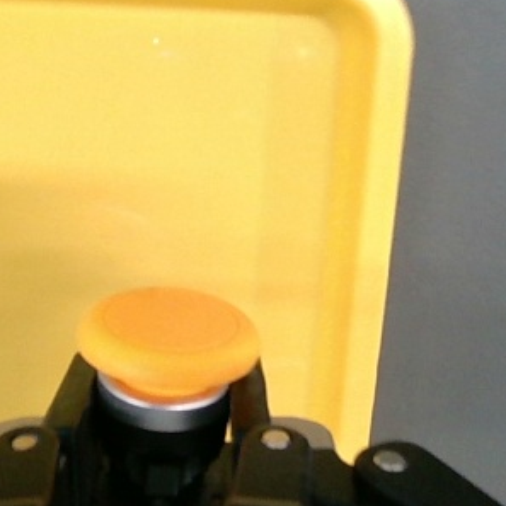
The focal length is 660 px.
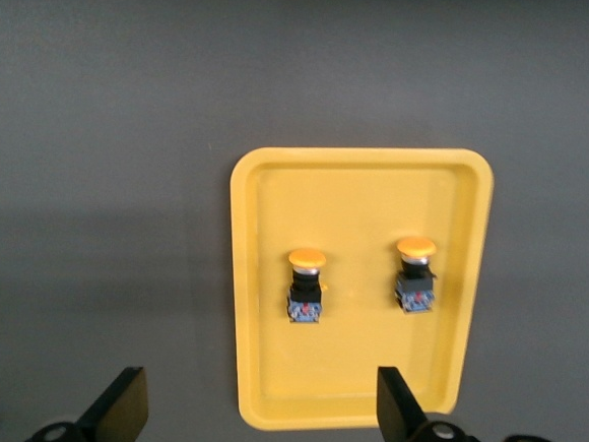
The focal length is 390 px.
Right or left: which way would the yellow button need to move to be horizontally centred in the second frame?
left
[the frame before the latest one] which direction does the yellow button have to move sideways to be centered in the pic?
right
